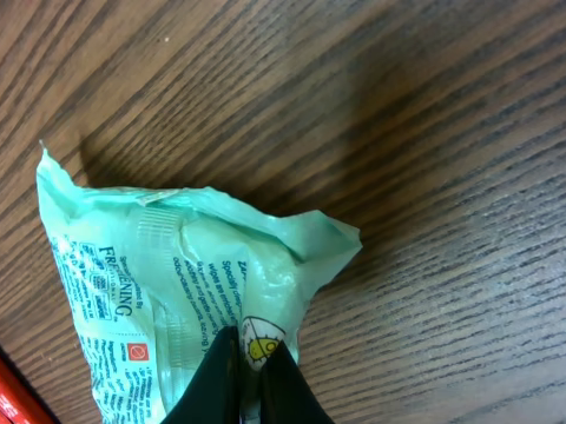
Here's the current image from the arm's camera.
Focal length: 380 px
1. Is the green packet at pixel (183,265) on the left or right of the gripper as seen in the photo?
left
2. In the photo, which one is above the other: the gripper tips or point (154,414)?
the gripper tips
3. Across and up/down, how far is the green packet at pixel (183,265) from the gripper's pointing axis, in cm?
left 1.7, then up 2.1
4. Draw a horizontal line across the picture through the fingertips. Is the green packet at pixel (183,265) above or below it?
above
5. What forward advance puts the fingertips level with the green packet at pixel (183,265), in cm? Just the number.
0.6
